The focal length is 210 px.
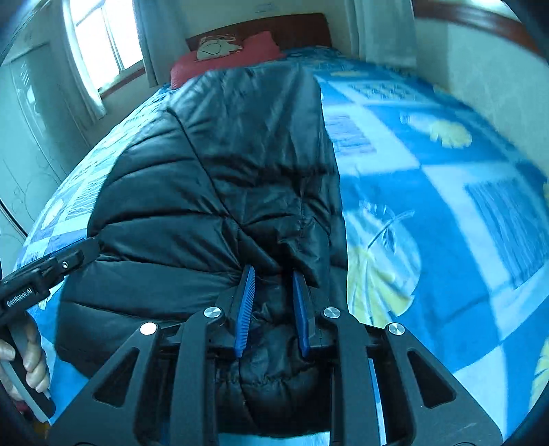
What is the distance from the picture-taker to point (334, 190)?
0.139 metres

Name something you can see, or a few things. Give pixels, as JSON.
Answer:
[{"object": "cupboard", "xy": [31, 137]}]

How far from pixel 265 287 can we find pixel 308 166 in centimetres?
8.0

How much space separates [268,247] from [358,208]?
122 millimetres

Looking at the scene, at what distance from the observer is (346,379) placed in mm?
44

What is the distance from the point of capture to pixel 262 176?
131 mm

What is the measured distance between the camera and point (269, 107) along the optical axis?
14.4cm

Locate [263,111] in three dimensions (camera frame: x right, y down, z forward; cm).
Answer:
(-0.9, -8.2, 14.3)

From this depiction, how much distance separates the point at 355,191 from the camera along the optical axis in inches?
8.39

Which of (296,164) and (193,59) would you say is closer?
(296,164)

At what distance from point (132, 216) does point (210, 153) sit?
7.0 cm

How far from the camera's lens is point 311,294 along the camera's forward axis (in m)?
0.090

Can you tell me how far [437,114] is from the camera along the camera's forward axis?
0.304m

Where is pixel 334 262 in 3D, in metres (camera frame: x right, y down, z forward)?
(0.037, 0.026, 0.127)

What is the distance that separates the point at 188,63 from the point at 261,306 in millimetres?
1654

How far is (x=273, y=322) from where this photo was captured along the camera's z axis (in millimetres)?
99

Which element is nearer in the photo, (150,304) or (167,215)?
(150,304)

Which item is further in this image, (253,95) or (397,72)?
(397,72)
